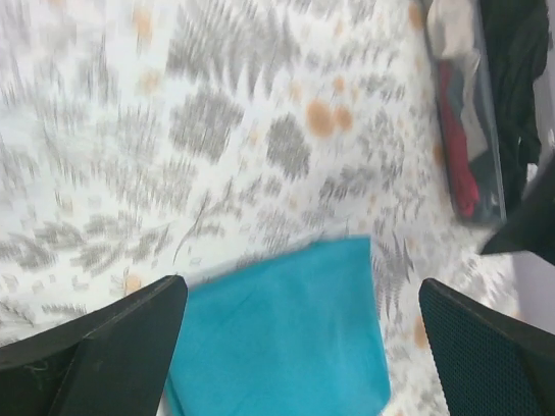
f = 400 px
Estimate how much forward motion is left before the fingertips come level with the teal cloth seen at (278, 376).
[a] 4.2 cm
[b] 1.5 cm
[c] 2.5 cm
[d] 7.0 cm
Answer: [a]
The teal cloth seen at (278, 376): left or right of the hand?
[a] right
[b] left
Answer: [b]
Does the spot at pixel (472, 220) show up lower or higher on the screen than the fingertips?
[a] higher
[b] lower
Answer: [a]
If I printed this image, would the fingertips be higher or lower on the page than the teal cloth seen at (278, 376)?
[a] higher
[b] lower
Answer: [a]
